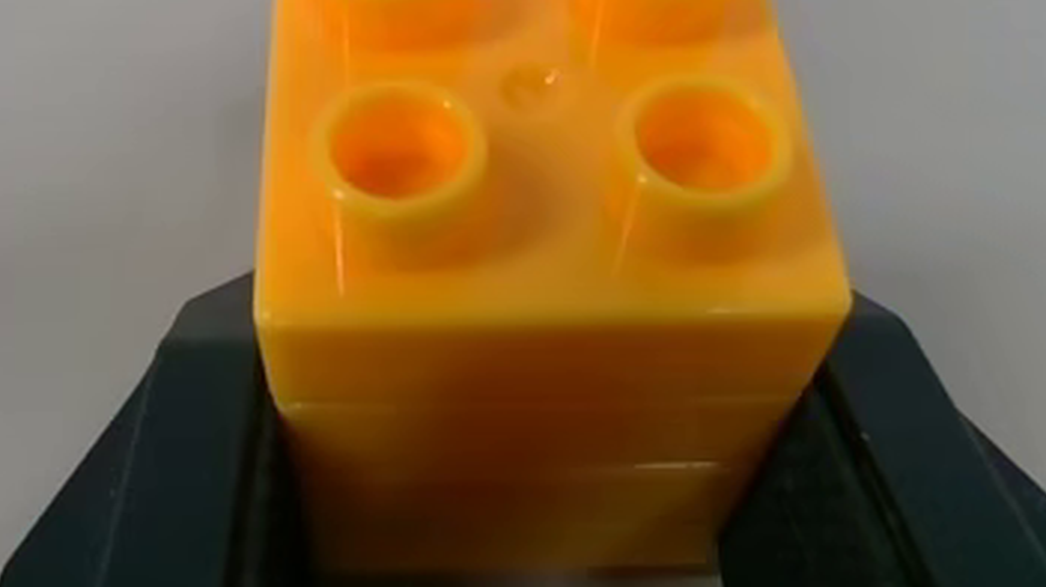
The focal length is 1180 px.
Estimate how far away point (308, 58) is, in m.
0.077
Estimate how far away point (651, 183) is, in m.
0.064
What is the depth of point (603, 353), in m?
0.066
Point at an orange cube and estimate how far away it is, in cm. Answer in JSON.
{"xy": [552, 266], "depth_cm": 6.6}
